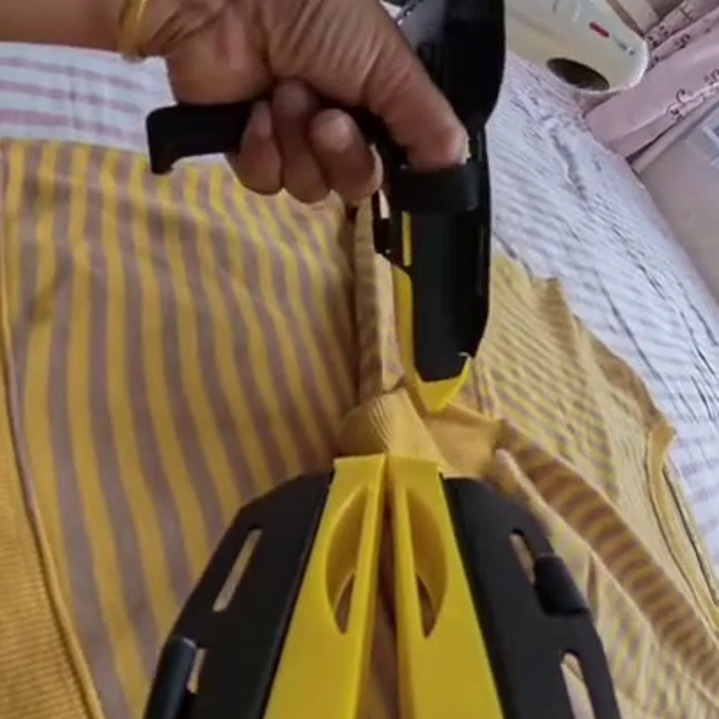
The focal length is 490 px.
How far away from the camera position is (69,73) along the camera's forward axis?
1.095 ft

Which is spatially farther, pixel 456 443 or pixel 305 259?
pixel 305 259

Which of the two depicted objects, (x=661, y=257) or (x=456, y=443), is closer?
(x=456, y=443)

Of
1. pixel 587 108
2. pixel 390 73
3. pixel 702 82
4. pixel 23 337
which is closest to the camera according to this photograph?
pixel 390 73

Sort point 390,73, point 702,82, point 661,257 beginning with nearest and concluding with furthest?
point 390,73 < point 661,257 < point 702,82

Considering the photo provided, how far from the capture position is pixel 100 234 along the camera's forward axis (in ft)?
0.820

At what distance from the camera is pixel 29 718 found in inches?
4.31

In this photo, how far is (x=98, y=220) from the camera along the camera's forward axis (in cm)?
25.5

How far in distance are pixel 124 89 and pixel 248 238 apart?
0.192m

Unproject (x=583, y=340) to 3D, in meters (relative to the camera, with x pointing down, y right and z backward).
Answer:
(-0.029, 0.261, -0.551)

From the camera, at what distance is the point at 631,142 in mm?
1906

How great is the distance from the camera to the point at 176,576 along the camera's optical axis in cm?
17.3

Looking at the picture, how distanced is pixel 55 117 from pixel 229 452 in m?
0.272

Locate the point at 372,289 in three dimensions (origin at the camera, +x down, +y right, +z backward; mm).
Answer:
(-48, 9, -340)

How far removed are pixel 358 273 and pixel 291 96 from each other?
7.47 inches

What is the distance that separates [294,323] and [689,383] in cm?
79.9

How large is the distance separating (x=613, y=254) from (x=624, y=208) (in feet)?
1.759

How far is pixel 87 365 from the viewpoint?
20.6 cm

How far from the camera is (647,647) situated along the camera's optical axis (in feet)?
0.971

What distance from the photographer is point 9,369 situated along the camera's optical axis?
0.182 meters

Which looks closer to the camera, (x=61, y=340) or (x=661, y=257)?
(x=61, y=340)

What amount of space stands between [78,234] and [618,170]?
1.947 m

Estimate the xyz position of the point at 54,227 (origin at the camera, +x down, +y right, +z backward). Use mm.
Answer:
(-75, -158, -233)
